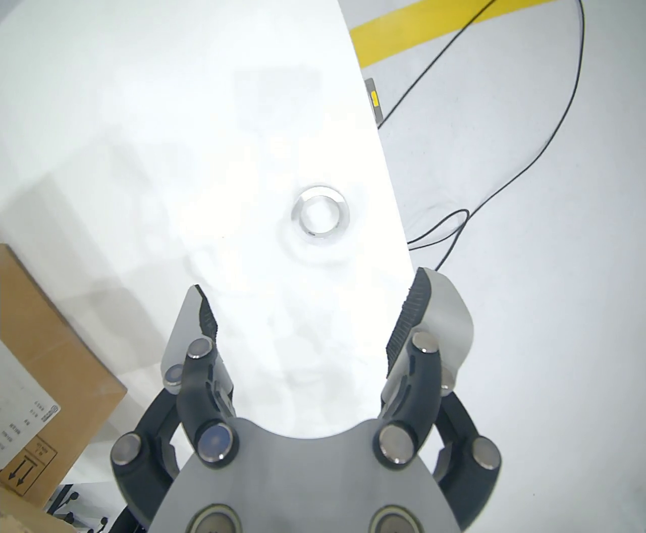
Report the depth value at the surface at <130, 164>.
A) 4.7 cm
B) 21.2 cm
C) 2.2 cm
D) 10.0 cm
B

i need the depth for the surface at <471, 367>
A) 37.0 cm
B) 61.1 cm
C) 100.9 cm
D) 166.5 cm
C

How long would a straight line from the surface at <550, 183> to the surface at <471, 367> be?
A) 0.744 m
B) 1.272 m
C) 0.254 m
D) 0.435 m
A

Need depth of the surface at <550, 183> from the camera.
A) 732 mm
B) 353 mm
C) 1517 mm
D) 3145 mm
A

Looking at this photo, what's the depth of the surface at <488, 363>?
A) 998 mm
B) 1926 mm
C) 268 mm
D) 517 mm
A

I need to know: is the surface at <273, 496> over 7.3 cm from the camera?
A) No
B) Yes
A

